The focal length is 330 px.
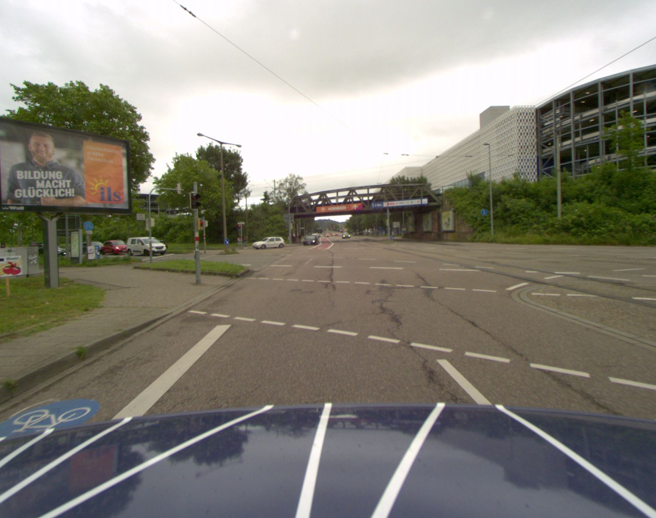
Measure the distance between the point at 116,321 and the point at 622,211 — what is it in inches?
1365

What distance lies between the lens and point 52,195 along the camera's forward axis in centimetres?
1079

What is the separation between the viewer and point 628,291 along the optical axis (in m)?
8.27

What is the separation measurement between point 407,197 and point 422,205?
3567mm

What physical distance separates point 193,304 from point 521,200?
36735 millimetres

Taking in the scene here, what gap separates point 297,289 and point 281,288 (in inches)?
23.6

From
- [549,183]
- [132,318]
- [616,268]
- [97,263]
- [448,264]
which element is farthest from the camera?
[549,183]

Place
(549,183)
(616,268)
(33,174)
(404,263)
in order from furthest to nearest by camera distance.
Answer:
(549,183) > (404,263) > (616,268) > (33,174)

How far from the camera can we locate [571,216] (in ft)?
92.9

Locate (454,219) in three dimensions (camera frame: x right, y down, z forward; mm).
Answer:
(15588, -5017, 40983)

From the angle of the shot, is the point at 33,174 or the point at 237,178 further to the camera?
the point at 237,178

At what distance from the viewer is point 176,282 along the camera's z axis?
1281 centimetres

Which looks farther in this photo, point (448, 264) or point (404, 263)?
point (404, 263)

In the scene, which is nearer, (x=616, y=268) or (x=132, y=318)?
(x=132, y=318)

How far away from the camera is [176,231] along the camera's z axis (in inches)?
2728

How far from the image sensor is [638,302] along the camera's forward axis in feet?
23.1

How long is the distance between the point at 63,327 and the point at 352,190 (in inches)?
1989

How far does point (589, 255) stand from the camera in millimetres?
17765

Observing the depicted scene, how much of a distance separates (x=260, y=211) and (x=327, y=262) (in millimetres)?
43730

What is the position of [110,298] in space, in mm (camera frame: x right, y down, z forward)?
(-6238, 1102, 9659)

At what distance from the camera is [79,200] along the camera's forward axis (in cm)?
1140

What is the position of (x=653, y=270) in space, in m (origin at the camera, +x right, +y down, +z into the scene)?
(11.30, 0.38, 11.61)

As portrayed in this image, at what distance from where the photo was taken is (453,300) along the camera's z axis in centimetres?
795
